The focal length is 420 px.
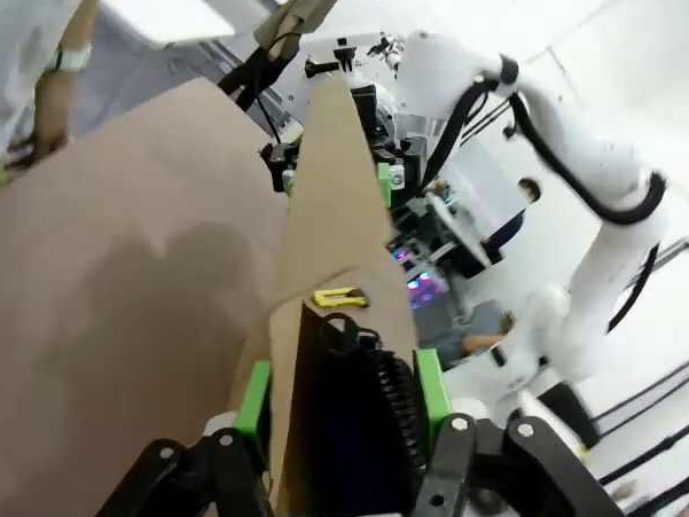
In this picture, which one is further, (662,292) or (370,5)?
(370,5)

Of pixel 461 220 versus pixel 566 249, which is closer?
pixel 461 220

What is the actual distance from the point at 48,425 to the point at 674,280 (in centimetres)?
311.6

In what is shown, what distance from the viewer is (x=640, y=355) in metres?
2.092

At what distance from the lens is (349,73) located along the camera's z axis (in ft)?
1.247

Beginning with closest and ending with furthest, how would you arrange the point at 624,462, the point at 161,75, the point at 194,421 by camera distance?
the point at 194,421 → the point at 624,462 → the point at 161,75

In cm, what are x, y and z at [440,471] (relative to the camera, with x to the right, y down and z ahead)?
(2.3, 5.0, 8.7)

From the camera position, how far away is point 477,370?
2.801 feet

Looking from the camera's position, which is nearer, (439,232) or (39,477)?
(39,477)

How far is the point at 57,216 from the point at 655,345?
2.859m

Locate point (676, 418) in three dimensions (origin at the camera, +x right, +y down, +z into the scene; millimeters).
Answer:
(1841, 887, 1644)

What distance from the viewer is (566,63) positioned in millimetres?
3298

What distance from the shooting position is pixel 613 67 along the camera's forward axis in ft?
10.589

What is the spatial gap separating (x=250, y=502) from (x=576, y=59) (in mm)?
4375

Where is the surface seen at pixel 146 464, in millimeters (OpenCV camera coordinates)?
(-52, 55, 92)

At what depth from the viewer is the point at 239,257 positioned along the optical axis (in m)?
0.475

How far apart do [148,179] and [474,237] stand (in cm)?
225.6

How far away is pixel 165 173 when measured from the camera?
1.482 ft

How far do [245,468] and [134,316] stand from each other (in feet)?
0.846

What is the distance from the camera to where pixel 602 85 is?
3352mm

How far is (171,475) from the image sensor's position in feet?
0.304

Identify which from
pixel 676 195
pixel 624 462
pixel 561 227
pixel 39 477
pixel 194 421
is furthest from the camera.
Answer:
pixel 561 227

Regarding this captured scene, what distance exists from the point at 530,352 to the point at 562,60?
367.0 centimetres
